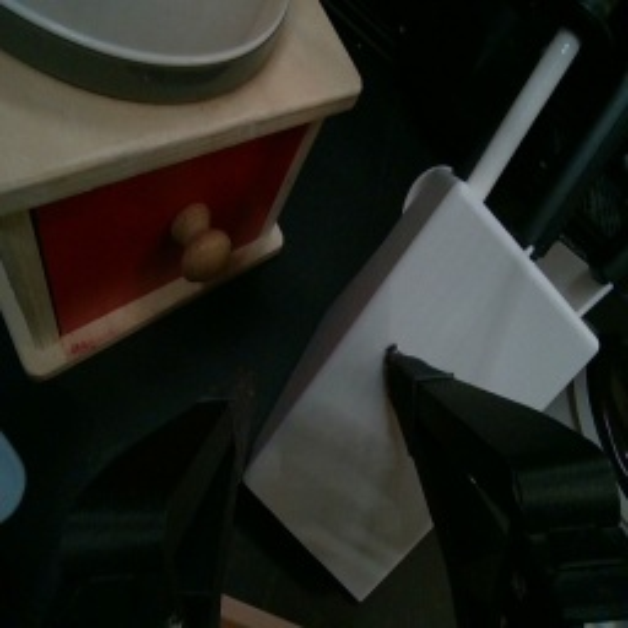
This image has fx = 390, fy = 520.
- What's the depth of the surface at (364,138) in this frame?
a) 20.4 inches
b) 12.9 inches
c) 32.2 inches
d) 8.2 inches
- b) 12.9 inches
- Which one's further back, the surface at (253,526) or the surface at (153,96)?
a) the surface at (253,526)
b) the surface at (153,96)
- a) the surface at (253,526)
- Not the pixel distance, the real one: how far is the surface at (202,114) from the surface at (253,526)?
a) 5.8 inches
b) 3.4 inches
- a) 5.8 inches
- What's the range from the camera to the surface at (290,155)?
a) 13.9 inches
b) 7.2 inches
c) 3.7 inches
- b) 7.2 inches
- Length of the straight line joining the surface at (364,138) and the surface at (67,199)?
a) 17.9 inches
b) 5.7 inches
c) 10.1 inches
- c) 10.1 inches
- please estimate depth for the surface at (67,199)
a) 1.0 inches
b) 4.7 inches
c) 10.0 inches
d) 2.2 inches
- b) 4.7 inches
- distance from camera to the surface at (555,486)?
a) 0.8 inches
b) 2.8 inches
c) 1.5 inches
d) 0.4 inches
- b) 2.8 inches
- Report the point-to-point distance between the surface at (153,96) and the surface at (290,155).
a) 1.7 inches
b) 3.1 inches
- b) 3.1 inches
